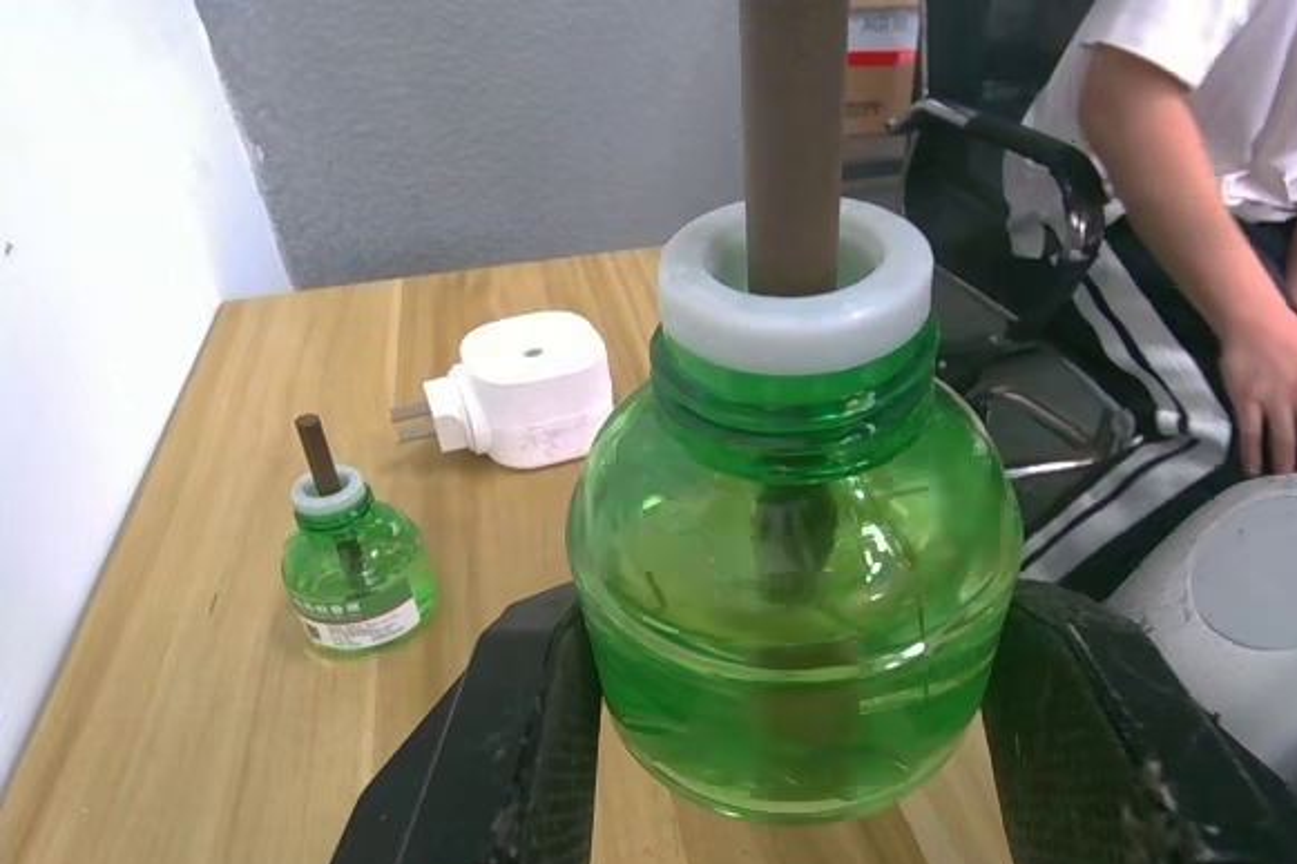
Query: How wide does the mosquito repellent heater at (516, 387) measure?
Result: about 7.2 centimeters
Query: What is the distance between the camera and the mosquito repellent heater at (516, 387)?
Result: about 32.4 centimeters
